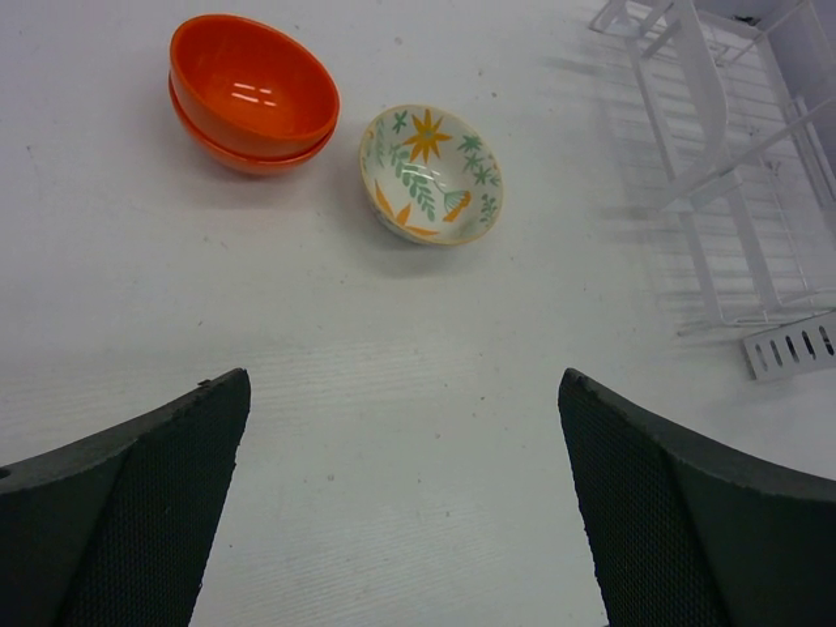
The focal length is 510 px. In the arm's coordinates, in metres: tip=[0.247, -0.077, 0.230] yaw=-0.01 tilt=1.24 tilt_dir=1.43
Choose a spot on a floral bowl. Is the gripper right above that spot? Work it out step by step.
Floral bowl: pixel (431, 173)
Where the gripper would land: (286, 464)
Gap right in the image ≈ 0.097 m
Gap up in the image ≈ 0.246 m
Image right, in the arm's axes = (cos(yaw), sin(yaw)) = (cos(-0.01), sin(-0.01)) = (1.000, -0.010)
Image up, in the arm's axes = (-sin(yaw), cos(yaw)) = (0.010, 1.000)
Move = gap right × image right + gap up × image up = 0.097 × (1.000, -0.010) + 0.246 × (0.010, 1.000) = (0.099, 0.245) m
Goal = tip + move = (0.247, -0.077) + (0.099, 0.245) = (0.346, 0.168) m
Distance to move = √(0.099² + 0.245²) = 0.264 m
Lined up (within 0.02 m)? 0.264 ≥ 0.02, so no
